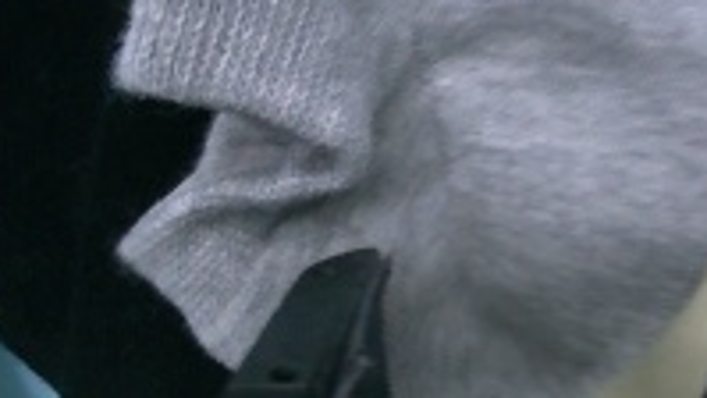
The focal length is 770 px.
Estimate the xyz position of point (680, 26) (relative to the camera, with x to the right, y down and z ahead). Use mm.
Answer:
(38, -20, 86)

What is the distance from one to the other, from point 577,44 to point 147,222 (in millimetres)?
57

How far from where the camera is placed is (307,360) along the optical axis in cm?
7.1

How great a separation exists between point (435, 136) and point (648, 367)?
1.69 inches

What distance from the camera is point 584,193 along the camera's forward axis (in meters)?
0.086

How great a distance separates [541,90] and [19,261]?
0.079 meters

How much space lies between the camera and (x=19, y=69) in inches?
4.66

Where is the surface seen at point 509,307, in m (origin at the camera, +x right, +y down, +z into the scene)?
(0.019, 0.013, 0.091)

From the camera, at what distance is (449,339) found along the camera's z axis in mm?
94

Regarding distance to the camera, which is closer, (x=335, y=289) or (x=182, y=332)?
(x=335, y=289)

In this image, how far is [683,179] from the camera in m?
0.086

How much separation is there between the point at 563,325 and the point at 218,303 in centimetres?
4.2

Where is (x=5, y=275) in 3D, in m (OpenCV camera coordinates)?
(-0.050, 0.012, 0.121)

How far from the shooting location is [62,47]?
0.121 meters

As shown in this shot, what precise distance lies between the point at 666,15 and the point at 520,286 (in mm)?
36

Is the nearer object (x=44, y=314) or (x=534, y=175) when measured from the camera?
(x=534, y=175)

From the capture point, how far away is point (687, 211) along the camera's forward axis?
0.086 m

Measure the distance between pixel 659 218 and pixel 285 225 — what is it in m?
0.044

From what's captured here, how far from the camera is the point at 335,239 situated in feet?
0.314

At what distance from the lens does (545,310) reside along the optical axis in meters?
0.090
